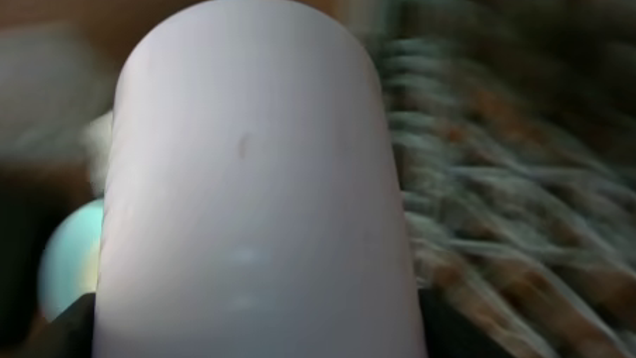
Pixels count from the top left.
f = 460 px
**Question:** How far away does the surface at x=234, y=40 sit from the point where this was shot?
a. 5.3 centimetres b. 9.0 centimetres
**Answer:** b

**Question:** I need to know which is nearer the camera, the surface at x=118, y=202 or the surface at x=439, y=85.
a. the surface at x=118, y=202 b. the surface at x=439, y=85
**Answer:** a

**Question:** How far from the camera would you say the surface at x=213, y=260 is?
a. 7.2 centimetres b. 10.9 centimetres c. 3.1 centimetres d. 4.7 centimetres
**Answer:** a

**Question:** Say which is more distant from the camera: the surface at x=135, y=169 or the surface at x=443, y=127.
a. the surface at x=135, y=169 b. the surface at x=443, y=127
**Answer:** b

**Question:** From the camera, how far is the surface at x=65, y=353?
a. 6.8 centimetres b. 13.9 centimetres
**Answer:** a

